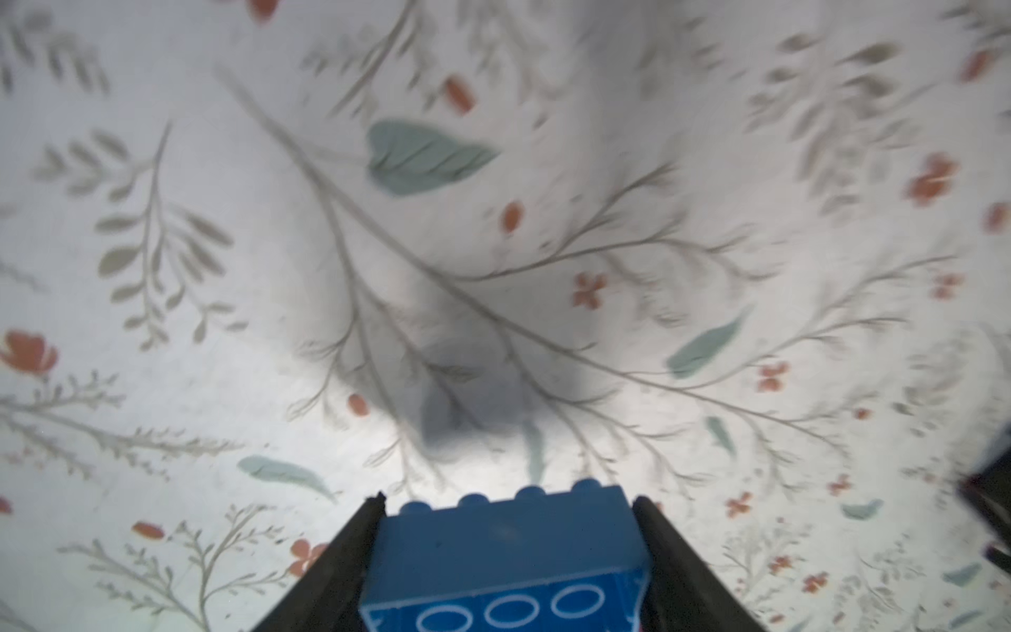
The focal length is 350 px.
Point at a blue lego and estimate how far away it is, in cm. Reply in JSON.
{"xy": [468, 560], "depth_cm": 7.2}
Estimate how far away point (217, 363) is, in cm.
9.9
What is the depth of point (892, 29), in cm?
10.1
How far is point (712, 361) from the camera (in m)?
0.13
